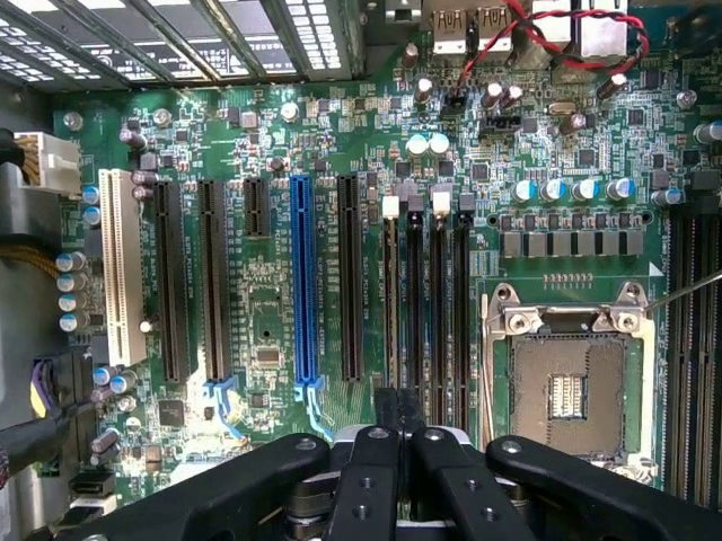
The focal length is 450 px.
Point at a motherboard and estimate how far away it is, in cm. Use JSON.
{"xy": [301, 248], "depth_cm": 19.1}
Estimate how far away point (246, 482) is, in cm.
8.7
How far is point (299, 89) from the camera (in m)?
0.195
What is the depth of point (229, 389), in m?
0.205
